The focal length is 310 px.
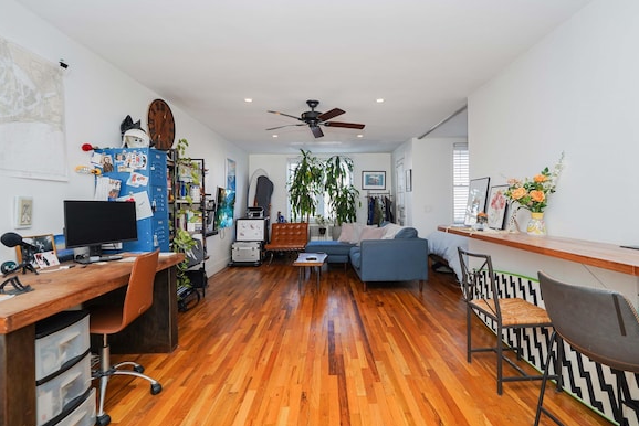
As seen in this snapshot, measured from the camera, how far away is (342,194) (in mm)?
7248

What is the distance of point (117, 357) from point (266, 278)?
271 cm

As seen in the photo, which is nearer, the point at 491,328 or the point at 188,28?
the point at 188,28

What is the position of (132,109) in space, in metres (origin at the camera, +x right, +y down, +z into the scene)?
(-1.90, -1.05, 3.27)

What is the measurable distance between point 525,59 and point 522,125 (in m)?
0.55

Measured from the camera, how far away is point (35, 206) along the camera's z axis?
2220 mm

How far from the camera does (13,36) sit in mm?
2062

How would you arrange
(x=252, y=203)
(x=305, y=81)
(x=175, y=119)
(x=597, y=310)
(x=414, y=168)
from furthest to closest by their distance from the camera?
1. (x=252, y=203)
2. (x=414, y=168)
3. (x=175, y=119)
4. (x=305, y=81)
5. (x=597, y=310)

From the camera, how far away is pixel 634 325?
106 centimetres

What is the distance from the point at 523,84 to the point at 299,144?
4.53 m

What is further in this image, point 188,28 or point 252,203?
point 252,203

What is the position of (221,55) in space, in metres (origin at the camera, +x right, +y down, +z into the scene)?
(-0.83, -1.35, 2.71)

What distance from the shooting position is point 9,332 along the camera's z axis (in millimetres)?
1329

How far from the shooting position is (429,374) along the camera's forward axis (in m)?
2.23

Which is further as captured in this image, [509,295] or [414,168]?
[414,168]

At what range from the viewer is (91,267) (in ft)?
7.30

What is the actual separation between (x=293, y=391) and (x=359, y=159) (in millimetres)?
6373

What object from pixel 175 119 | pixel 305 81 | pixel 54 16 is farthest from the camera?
pixel 175 119

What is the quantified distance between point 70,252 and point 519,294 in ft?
11.4

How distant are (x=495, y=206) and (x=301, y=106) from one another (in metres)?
2.60

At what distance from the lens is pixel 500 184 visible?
3006 millimetres

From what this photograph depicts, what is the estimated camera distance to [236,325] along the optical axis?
3265 millimetres

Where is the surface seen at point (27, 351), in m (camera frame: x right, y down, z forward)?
(-1.27, 0.60, 1.44)
